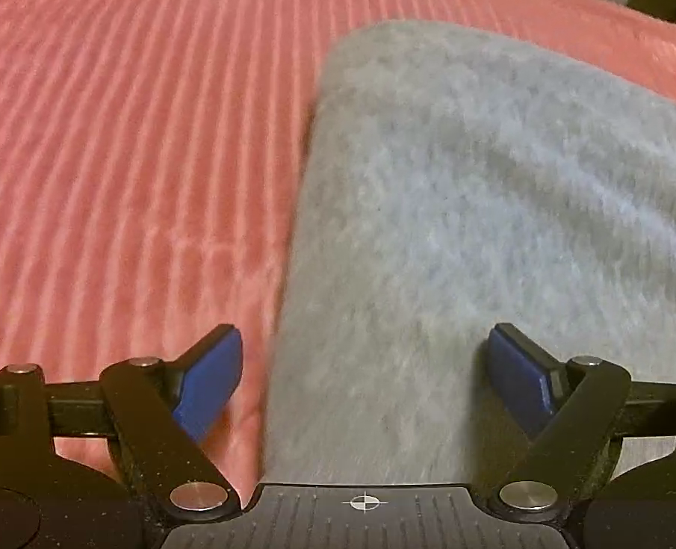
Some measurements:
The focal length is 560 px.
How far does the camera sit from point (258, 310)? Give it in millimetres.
210 millimetres.
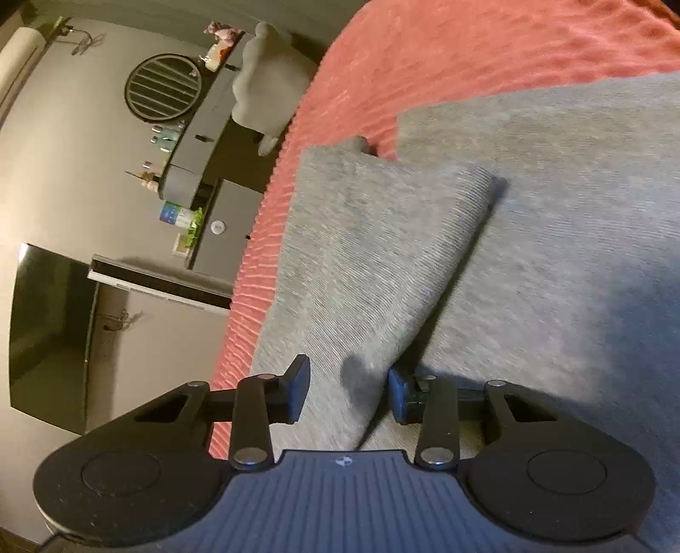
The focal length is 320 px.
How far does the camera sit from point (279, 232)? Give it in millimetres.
342 millimetres.
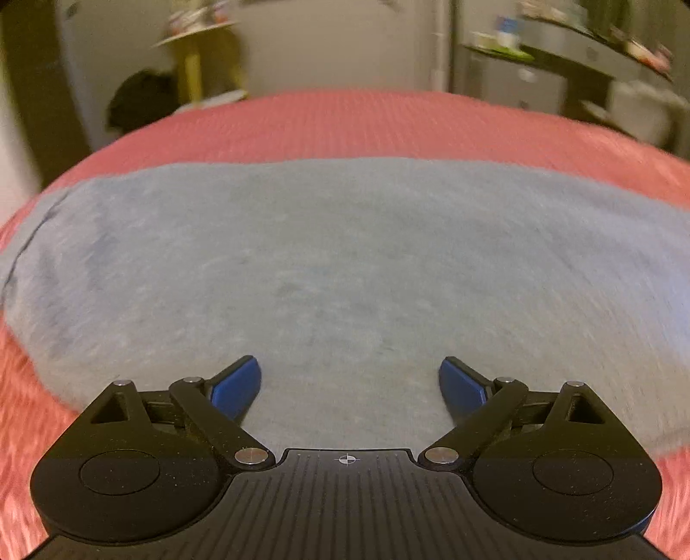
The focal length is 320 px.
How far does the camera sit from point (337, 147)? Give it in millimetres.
316 millimetres.
